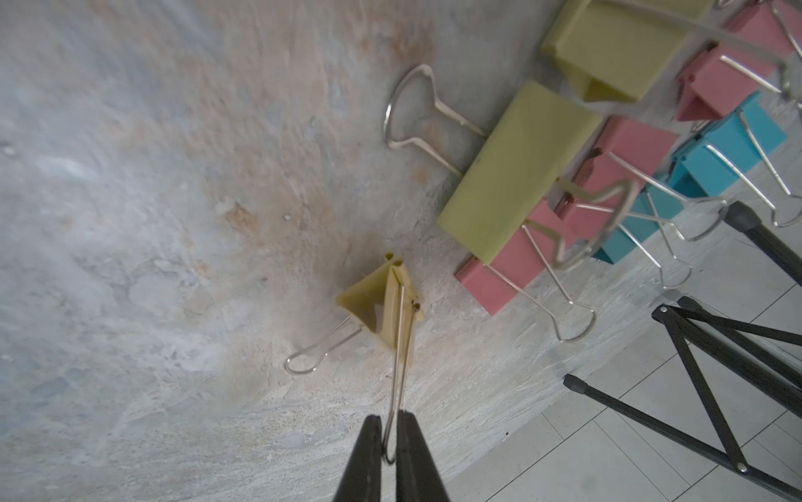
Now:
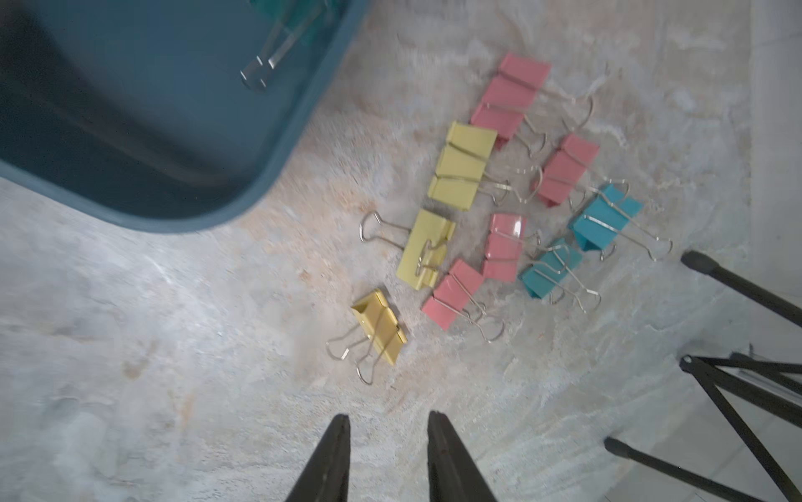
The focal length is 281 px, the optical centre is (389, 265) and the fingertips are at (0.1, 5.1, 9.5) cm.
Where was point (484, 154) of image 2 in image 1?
out of view
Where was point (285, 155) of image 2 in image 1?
out of view
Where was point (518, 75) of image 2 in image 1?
out of view
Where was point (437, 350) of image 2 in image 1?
[457, 326]
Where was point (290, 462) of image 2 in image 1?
[231, 483]
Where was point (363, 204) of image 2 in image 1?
[405, 35]
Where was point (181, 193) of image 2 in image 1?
out of view
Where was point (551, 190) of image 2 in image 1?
[718, 89]
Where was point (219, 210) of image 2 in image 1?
out of view
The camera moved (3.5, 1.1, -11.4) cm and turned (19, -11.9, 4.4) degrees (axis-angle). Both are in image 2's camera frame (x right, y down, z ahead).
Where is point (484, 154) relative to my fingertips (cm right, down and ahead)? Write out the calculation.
In image 1: out of view, so can't triangulate
Depth ~ 18.6 cm
Right of the camera ~ 6.3 cm
Down from the camera ~ -6.9 cm
Offset = (right, down, depth) - fingertips = (6.3, -6.9, 18.6) - (0.1, 5.1, 9.5) = (6.2, -12.0, 9.1) cm
Between the fingers? no
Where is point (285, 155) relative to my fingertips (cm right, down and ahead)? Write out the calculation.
In image 1: out of view, so can't triangulate
Depth ~ 14.0 cm
Right of the camera ~ -5.1 cm
Down from the camera ~ -5.1 cm
Offset = (right, down, depth) - fingertips = (-5.1, -5.1, 14.0) - (0.1, 5.1, 9.5) = (-5.2, -10.2, 4.5) cm
Between the fingers? no
